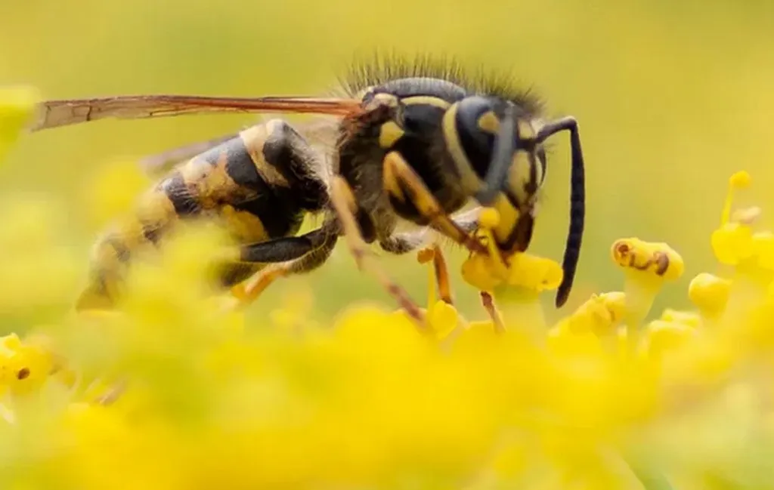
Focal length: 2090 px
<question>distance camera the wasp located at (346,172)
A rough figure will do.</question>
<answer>5 centimetres</answer>
